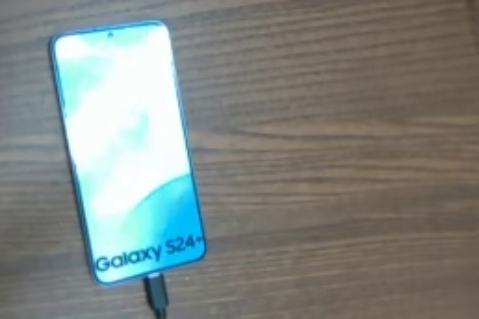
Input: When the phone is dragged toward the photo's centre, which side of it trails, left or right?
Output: Left
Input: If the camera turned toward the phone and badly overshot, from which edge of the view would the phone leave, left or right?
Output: Right
